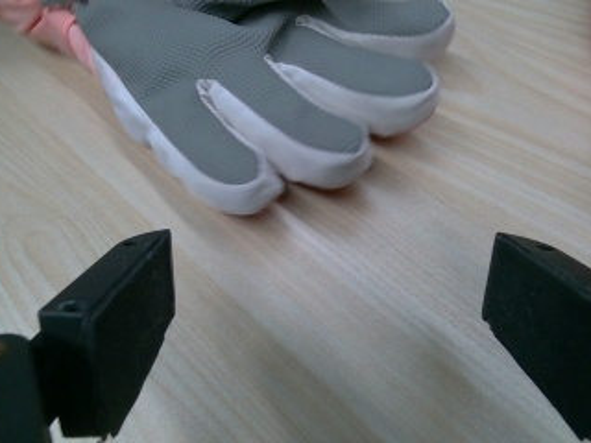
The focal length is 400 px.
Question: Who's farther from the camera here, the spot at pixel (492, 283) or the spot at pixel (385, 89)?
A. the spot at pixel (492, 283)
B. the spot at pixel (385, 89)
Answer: B

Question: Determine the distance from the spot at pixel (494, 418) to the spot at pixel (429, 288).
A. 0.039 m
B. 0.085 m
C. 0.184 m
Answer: A

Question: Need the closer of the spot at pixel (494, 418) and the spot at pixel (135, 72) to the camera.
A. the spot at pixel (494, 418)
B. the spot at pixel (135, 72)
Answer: A

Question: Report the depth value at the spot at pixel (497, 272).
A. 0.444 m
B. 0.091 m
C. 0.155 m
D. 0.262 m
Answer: B

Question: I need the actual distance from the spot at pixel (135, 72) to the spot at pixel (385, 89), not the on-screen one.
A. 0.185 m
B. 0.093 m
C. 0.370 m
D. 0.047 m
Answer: B

